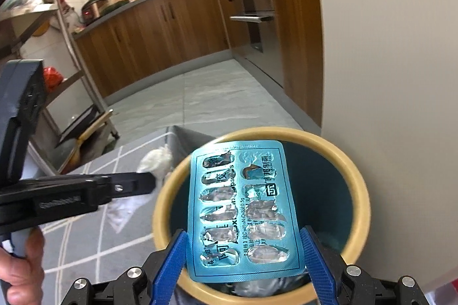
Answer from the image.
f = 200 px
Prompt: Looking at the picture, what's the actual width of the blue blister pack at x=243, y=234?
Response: 6.5 cm

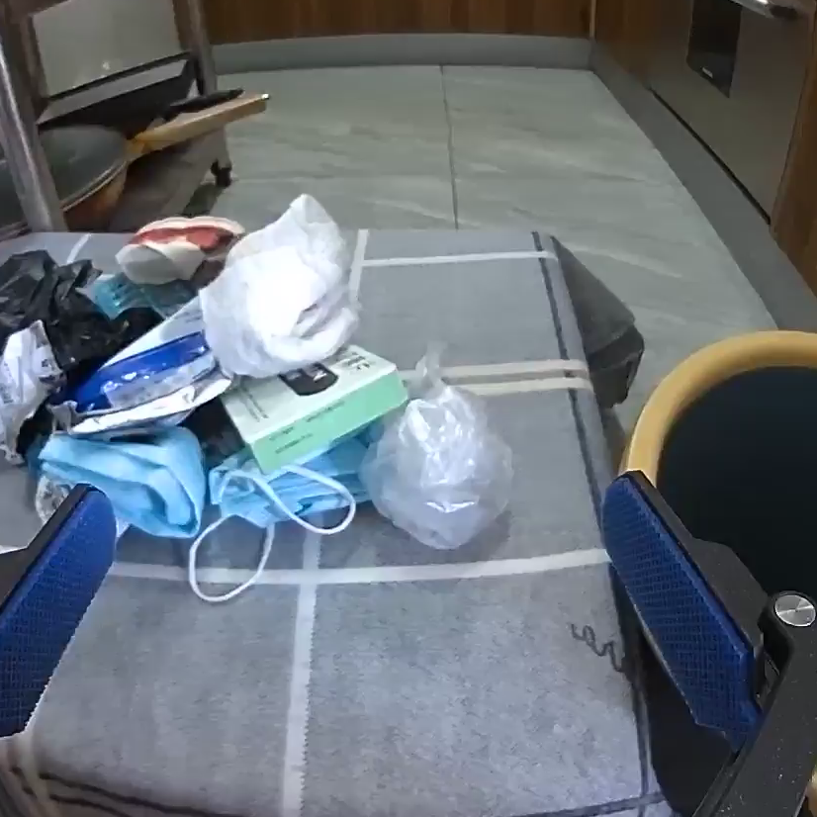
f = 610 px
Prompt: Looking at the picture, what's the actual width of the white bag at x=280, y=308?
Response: 8.2 cm

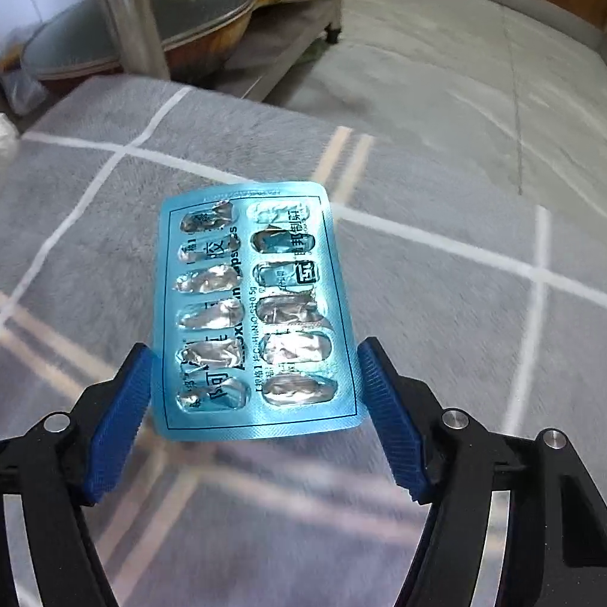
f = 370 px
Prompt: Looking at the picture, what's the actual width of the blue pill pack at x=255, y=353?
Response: 6.5 cm

